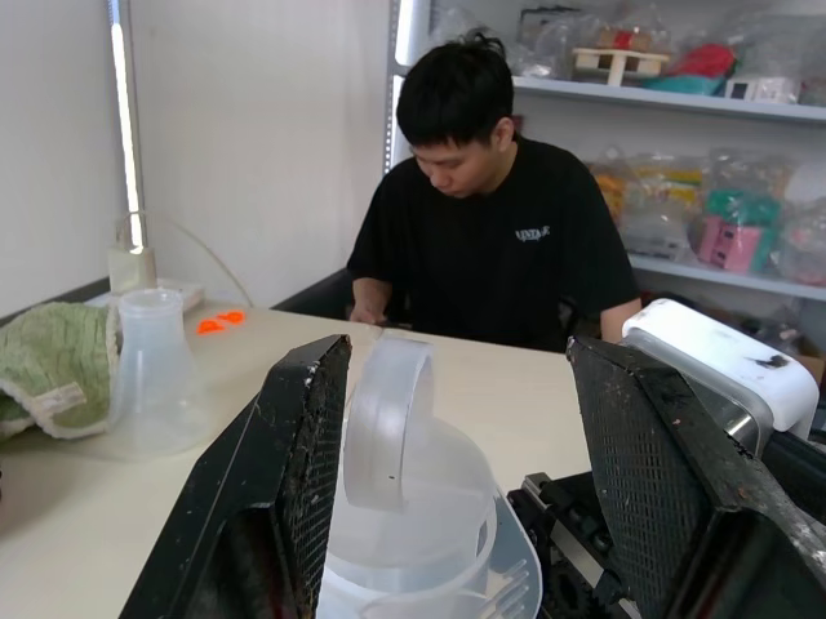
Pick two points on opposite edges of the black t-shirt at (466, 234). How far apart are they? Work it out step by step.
Physical size ≈ 50.4 cm
Opposite edges: (366, 219), (626, 258)
Size in the image = √((626 - 366)² + (258 - 219)²) = 263 px
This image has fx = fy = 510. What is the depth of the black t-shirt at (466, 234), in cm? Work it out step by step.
Distance from the camera = focal length · physical size / size in the image = 510 · 50.4 / 263 = 97.7 cm
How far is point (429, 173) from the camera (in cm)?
86.9
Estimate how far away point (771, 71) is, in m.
1.34
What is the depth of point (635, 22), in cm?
136.6
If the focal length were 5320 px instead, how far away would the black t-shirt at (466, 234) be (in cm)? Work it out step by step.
Distance from the camera = focal length · physical size / size in the image = 5320 · 50.4 / 263 = 1019.5 cm
